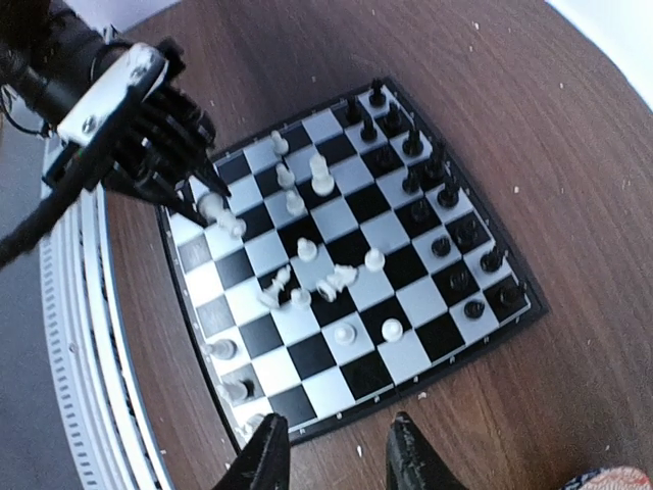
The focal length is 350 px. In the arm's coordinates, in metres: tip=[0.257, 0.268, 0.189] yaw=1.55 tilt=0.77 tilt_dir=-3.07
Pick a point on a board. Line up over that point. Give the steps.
Board: pixel (322, 383)
Going straight down, the gripper lands at: (358, 389)
Offset right in the image ~ -0.027 m
Offset up in the image ~ 0.005 m
Image right, in the arm's axes = (cos(yaw), sin(yaw)) = (cos(1.55), sin(1.55)) = (0.021, 1.000)
Image up, in the arm's axes = (-sin(yaw), cos(yaw)) = (-1.000, 0.021)
Move = offset right * image right + offset up * image up = -0.027 * (0.021, 1.000) + 0.005 * (-1.000, 0.021) = (-0.006, -0.027) m
New position = tip + move = (0.257, 0.268) + (-0.006, -0.027) = (0.251, 0.241) m
Length of the move = sqrt((-0.006)**2 + (-0.027)**2) = 0.028 m
Lined up before moving (within 0.02 m)? 0.028 >= 0.02, so no
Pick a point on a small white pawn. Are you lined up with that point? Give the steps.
Small white pawn: pixel (280, 145)
Going straight down, the gripper lands at: (358, 389)
Offset right in the image ~ -0.063 m
Offset up in the image ~ 0.215 m
Image right, in the arm's axes = (cos(yaw), sin(yaw)) = (cos(1.55), sin(1.55)) = (0.021, 1.000)
Image up, in the arm's axes = (-sin(yaw), cos(yaw)) = (-1.000, 0.021)
Move = offset right * image right + offset up * image up = -0.063 * (0.021, 1.000) + 0.215 * (-1.000, 0.021) = (-0.216, -0.058) m
New position = tip + move = (0.257, 0.268) + (-0.216, -0.058) = (0.041, 0.210) m
Length of the move = sqrt((-0.216)**2 + (-0.058)**2) = 0.224 m
Lined up (within 0.02 m)? 0.224 >= 0.02, so no
